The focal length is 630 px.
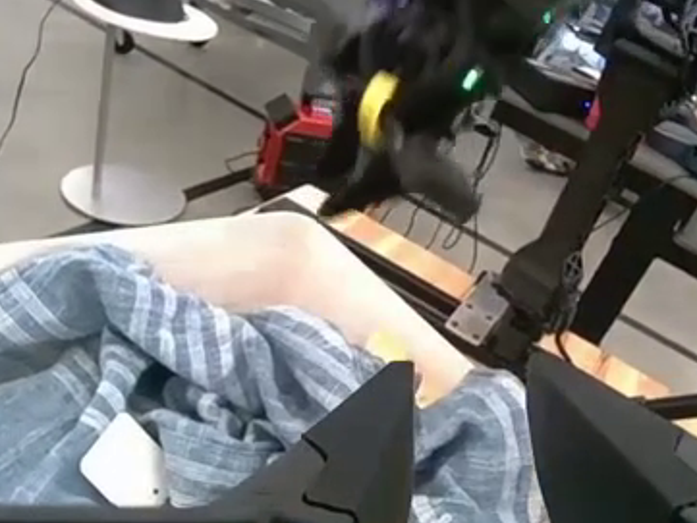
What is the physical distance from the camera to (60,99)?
279.7 centimetres

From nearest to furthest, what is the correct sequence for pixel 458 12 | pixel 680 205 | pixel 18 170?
pixel 458 12
pixel 680 205
pixel 18 170

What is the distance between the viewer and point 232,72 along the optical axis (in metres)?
3.651

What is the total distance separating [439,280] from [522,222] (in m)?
2.298

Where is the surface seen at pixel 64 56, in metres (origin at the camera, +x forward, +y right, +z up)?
(3.136, -1.329, 0.966)

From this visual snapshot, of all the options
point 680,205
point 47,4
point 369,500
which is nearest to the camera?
point 369,500

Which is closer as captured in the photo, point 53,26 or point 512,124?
point 512,124

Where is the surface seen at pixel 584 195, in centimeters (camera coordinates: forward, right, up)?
(62.9, 24.5, 6.8)

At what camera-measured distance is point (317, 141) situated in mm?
2439

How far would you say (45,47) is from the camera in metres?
3.146

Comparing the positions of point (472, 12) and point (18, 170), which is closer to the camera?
point (472, 12)

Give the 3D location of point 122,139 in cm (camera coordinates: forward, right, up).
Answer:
(266.2, -90.6, 49.1)

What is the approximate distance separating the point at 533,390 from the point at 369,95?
28.7cm

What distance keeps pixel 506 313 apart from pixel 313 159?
1.822m

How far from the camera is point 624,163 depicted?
59.9 centimetres

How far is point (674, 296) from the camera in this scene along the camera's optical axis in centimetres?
291.5

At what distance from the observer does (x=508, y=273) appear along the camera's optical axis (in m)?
0.712

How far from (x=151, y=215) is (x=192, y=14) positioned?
669mm

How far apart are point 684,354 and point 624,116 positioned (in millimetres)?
2297

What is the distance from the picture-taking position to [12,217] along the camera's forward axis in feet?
6.753

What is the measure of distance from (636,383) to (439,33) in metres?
0.652

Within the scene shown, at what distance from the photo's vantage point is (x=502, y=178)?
3.493 m

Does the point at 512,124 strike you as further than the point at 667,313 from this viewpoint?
No
